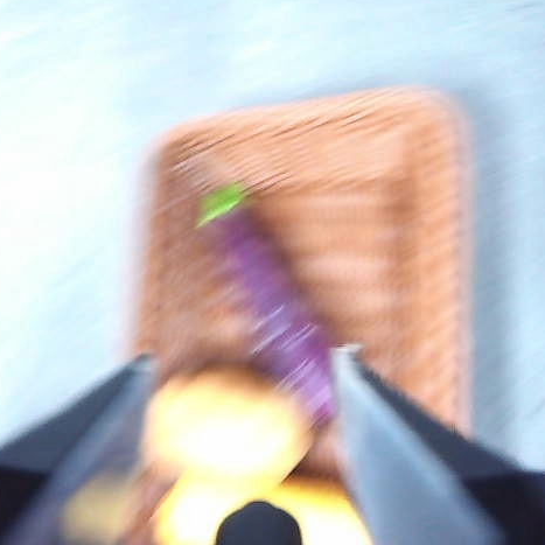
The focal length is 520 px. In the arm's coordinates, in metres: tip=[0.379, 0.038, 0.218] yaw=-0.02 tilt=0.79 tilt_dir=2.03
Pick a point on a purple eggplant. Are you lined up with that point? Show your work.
Purple eggplant: at (292, 343)
Where the gripper would land if lowered straight down: (396, 404)
Error right in the picture ≈ -0.045 m
Error up in the picture ≈ 0.029 m
Picture right, in the arm's axes = (cos(yaw), sin(yaw)) = (cos(-0.02), sin(-0.02)) = (1.000, -0.020)
Picture up, in the arm's axes = (-sin(yaw), cos(yaw)) = (0.020, 1.000)
Move = error right * picture right + error up * picture up = -0.045 * (1.000, -0.020) + 0.029 * (0.020, 1.000) = (-0.044, 0.030) m
Target = tip + move = (0.379, 0.038) + (-0.044, 0.030) = (0.335, 0.068) m
Length of the move = sqrt((-0.044)^2 + 0.030^2) = 0.053 m
Lined up (within 0.02 m)? 0.053 >= 0.02, so no
